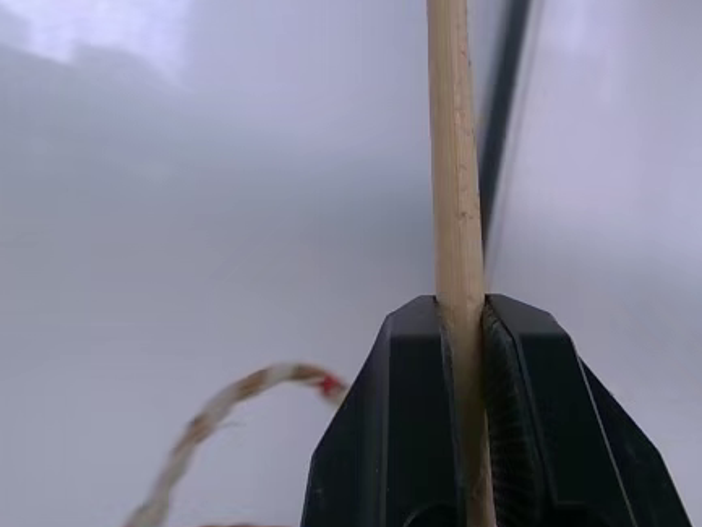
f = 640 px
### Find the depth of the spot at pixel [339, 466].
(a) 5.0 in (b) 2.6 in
b

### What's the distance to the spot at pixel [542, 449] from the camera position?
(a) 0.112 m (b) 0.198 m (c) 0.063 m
c

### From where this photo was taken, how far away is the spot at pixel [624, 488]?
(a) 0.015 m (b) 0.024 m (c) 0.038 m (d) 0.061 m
d

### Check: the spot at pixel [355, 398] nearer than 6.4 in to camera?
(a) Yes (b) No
a

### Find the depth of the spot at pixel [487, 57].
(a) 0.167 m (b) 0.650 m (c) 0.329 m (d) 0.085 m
b

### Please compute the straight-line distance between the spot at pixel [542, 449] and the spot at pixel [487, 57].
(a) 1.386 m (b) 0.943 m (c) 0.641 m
c

